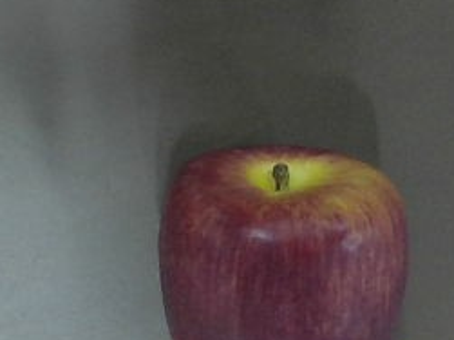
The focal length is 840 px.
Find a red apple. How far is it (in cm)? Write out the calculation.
Position in the image: (284, 237)
Edges: (161, 274), (406, 274)
Apparent size = 406 - 161 = 245 px
Real size ≈ 7.0 cm
Depth = focal length × real size / apparent size = 840 × 7.0 / 245 = 24.0 cm
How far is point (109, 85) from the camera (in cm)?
28.2
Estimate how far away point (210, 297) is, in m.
0.237
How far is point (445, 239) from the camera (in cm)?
30.6
